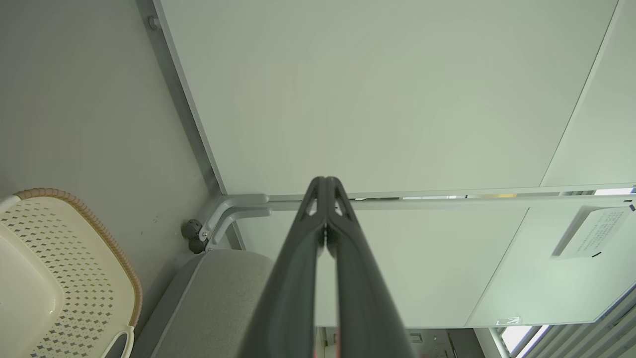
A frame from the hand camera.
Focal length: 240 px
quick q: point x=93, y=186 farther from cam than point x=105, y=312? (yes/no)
Yes.

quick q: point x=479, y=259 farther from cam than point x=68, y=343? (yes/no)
Yes.

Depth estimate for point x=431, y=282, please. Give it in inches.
45.9

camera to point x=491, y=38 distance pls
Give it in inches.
22.7

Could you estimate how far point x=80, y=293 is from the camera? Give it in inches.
16.3

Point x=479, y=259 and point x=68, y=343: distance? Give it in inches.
51.8

